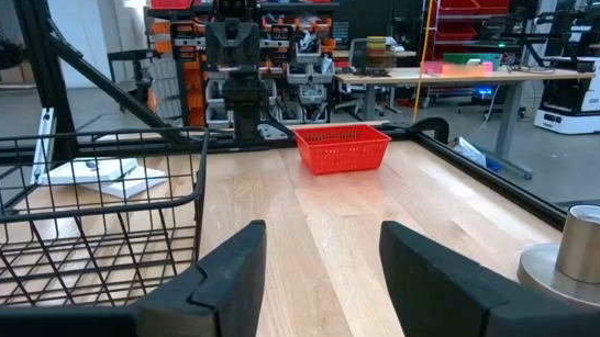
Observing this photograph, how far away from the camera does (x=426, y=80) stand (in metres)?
2.364

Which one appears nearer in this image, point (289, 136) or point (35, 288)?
point (35, 288)

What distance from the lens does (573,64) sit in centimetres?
351.6

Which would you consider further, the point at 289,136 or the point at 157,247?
the point at 289,136

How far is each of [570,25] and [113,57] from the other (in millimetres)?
5327

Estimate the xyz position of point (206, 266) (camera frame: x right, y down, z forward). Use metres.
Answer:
(-0.019, 0.020, 0.072)

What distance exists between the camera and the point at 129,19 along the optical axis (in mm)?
4783

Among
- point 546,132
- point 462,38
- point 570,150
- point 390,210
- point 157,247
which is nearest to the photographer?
point 157,247

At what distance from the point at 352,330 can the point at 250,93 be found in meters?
0.511

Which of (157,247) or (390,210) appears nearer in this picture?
(157,247)

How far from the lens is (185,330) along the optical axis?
0.045 meters

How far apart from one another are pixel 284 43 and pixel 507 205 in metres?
1.918

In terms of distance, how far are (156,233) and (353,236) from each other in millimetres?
245

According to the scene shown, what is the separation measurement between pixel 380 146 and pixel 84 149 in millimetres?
574

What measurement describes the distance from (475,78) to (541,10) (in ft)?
8.972

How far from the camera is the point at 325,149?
59.4 centimetres

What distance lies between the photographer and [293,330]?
298mm

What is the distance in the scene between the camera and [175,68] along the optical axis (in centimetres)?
258.7

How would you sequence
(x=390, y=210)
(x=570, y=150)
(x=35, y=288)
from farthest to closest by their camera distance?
(x=570, y=150), (x=390, y=210), (x=35, y=288)

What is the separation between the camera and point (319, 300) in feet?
1.092

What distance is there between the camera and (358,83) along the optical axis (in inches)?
93.06

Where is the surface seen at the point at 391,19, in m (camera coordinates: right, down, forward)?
(1.208, -1.973, 4.754)

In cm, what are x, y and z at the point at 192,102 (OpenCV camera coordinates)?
(-80.0, -49.1, 263.4)
